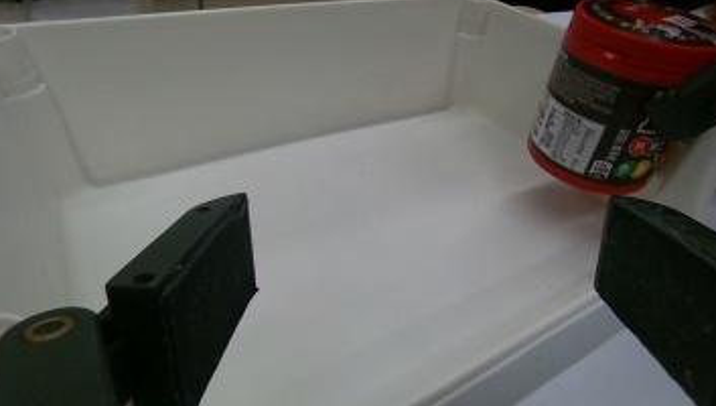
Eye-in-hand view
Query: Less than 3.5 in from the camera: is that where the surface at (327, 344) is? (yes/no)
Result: No.
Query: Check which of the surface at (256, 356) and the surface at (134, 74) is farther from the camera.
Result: The surface at (134, 74) is the farther one.
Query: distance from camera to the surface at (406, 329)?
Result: Approximately 7.2 in.
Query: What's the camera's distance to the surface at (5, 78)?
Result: The depth is 7.8 in.
